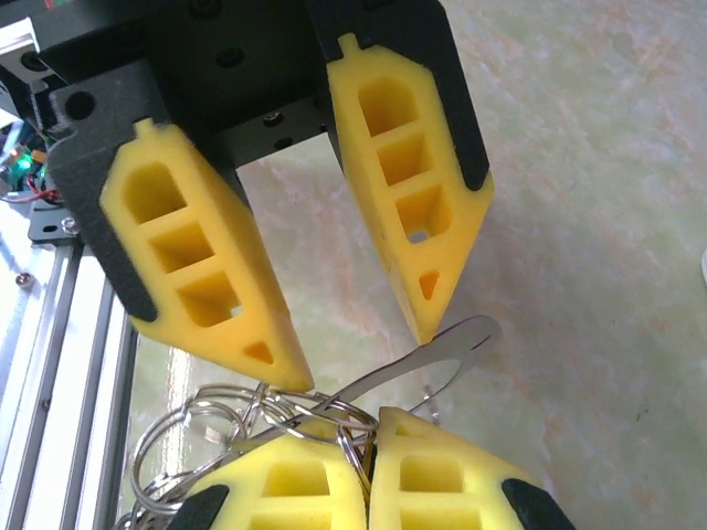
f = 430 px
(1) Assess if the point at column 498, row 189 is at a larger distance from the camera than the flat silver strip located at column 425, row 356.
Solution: yes
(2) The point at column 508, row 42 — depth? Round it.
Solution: 18in from the camera.
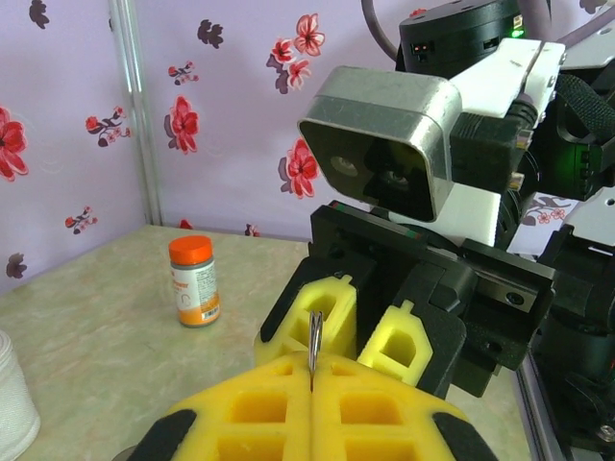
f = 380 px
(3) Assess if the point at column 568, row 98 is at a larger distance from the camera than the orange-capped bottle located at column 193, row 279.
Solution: no
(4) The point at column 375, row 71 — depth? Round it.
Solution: 4in from the camera.
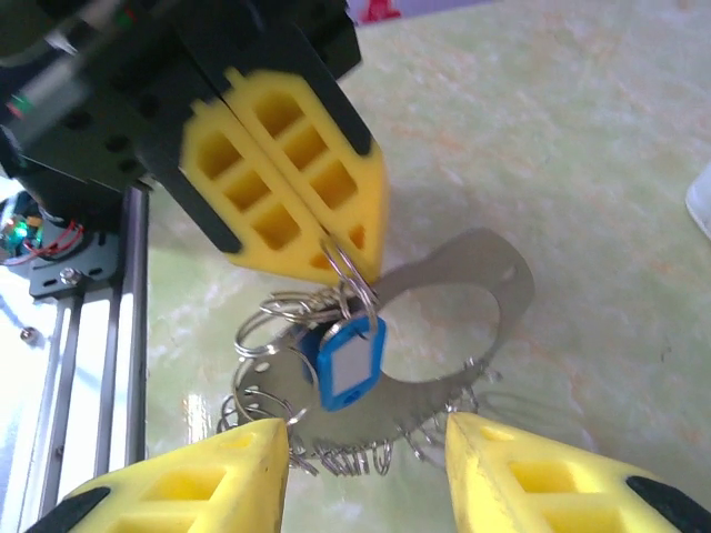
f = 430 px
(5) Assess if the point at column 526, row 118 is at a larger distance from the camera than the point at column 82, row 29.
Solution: yes
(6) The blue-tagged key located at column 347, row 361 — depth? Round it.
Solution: 5in from the camera.
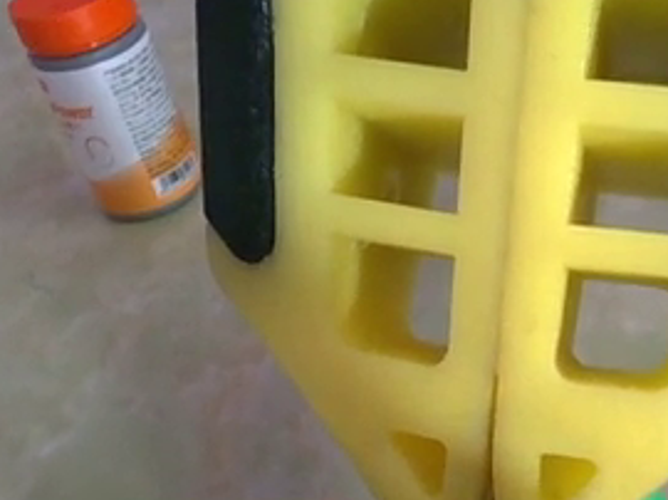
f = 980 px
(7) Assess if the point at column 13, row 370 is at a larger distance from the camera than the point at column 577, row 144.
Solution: yes
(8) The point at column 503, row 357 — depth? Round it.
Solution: 3in from the camera.
